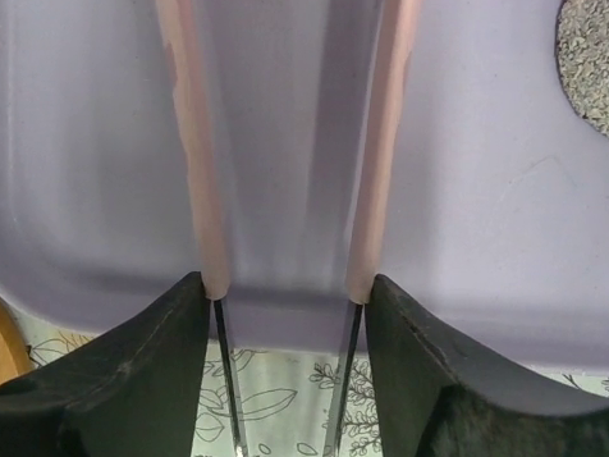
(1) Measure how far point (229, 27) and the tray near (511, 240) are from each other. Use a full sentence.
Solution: The 3D distance between point (229, 27) and the tray near (511, 240) comes to 9.7 centimeters.
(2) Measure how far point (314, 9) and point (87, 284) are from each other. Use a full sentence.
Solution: The 3D distance between point (314, 9) and point (87, 284) comes to 9.8 centimeters.
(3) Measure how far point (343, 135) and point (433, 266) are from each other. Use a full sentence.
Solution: The 3D distance between point (343, 135) and point (433, 266) comes to 4.6 centimeters.
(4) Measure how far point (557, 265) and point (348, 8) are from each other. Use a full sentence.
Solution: The 3D distance between point (557, 265) and point (348, 8) comes to 9.3 centimeters.
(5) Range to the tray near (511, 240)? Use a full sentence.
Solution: Seen from the camera, the tray near (511, 240) lies at a depth of 15.8 centimeters.
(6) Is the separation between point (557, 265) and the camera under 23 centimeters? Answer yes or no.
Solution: yes
